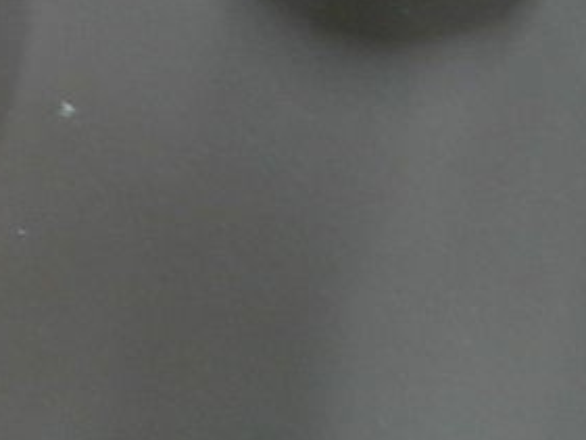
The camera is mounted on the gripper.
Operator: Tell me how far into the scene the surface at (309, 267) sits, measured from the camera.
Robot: 36.4 cm.
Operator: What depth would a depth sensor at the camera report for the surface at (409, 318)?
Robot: 36.1 cm.
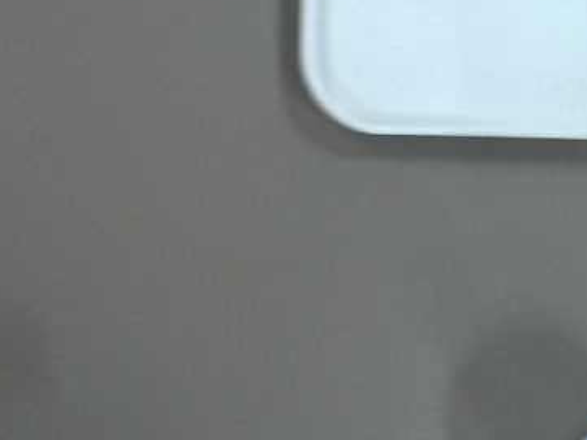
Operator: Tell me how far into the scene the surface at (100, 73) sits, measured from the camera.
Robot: 29.6 cm.
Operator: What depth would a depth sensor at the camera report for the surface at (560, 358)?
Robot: 34.3 cm.
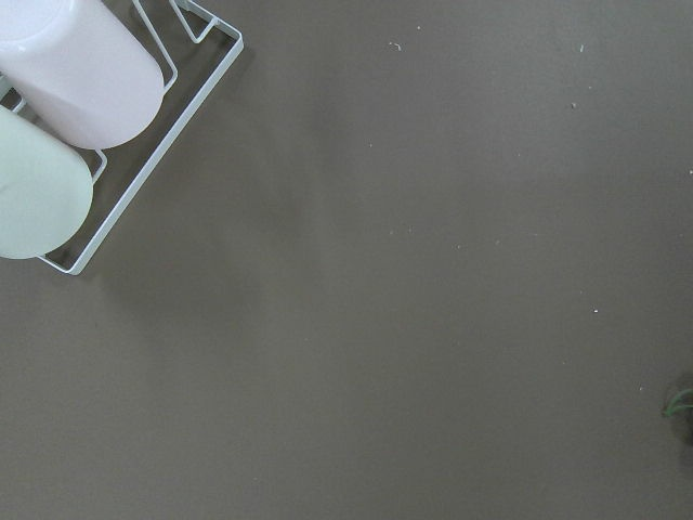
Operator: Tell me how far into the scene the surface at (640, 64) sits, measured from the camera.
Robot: 44.3 cm.
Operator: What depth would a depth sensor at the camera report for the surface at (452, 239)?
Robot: 40.1 cm.
